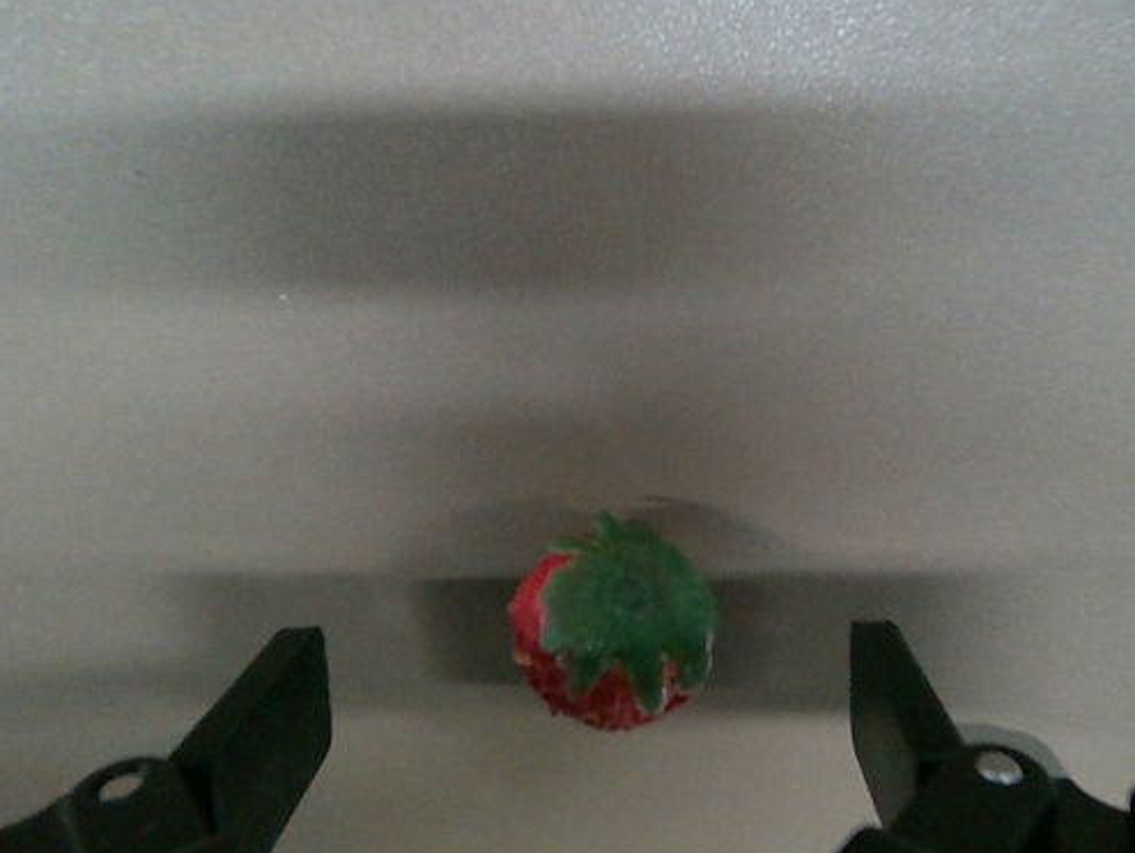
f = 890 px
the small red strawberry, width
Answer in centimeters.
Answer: roughly 3.1 cm
